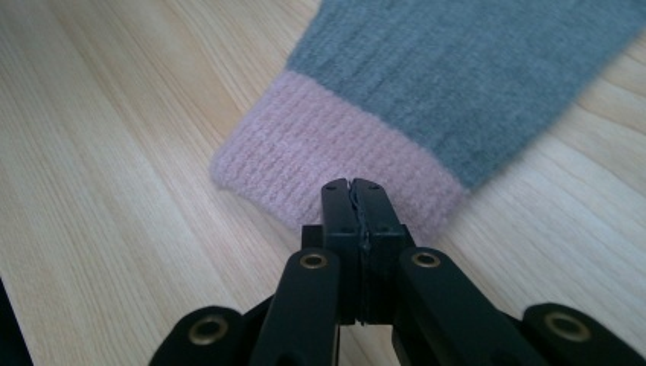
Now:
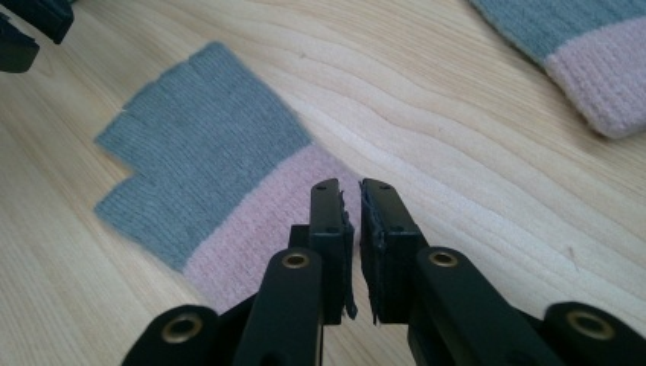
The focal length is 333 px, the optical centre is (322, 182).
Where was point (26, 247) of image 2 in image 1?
[98, 198]
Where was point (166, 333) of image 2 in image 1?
on the gripper
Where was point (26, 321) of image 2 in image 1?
[98, 285]
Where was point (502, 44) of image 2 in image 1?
out of view
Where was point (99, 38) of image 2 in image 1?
out of view
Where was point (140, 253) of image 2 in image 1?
[230, 231]
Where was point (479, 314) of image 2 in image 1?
on the gripper
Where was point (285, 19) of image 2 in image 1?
out of view
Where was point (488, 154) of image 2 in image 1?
out of view
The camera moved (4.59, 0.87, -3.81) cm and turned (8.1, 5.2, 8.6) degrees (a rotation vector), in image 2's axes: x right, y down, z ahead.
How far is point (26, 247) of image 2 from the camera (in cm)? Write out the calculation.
Match in image 1: (98, 198)
Lens distortion: small
Corrected for the turn = (98, 198) rotated by (-8.1, -5.2, -8.6) degrees = (54, 288)
Parallax in y = 288 - 247 = 41 px
Pixels from centre = 288 - 182 = 106 px
Depth = (focal length × move down - pixels from centre × move ahead) / parallax = (333 × 0.87 - 106 × (-3.81)) / 41 = (289.71 - (-403.86)) / 41 = 693.57 / 41 = 16.9 cm
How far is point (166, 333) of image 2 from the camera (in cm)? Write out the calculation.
Match in image 1: it moves with the camera, so can't triangulate
Depth ≈ 5.4 cm
